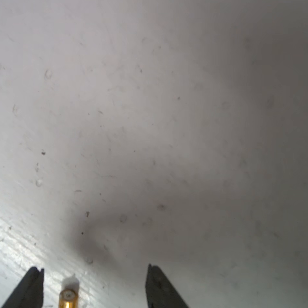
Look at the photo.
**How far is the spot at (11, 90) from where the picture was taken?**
3.9 inches

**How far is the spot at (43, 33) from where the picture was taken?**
4.1 inches

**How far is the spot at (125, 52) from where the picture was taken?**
4.6 inches

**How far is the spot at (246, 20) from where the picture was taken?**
5.4 inches

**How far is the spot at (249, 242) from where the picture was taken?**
5.6 inches

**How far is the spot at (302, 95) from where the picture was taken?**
5.8 inches

